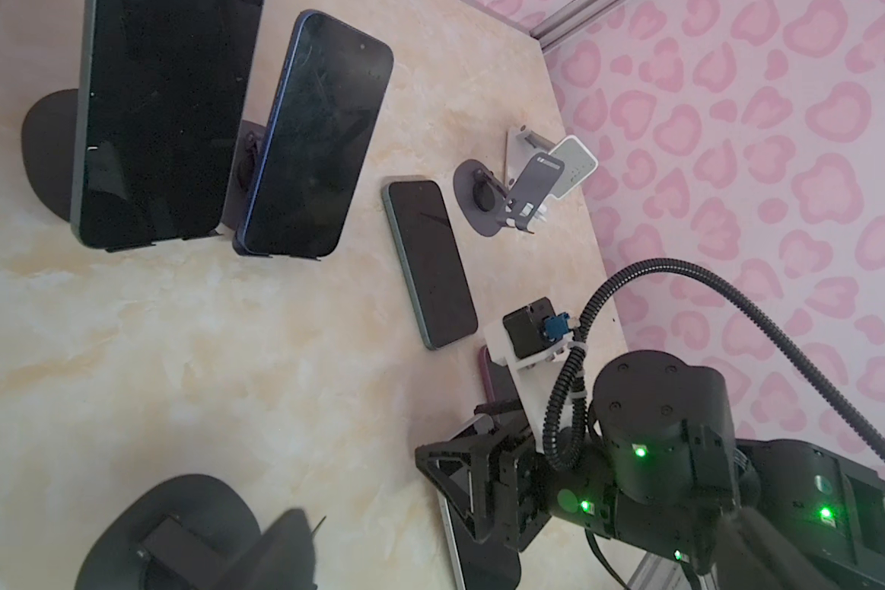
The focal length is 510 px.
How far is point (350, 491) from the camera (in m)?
0.357
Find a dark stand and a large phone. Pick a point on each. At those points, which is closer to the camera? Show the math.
Dark stand: at (161, 556), depth ~ 24.8 cm
Large phone: at (420, 222), depth ~ 47.7 cm
Depths: 24.8 < 47.7
Closer to the camera: dark stand
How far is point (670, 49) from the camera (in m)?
0.774
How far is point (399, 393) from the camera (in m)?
0.415
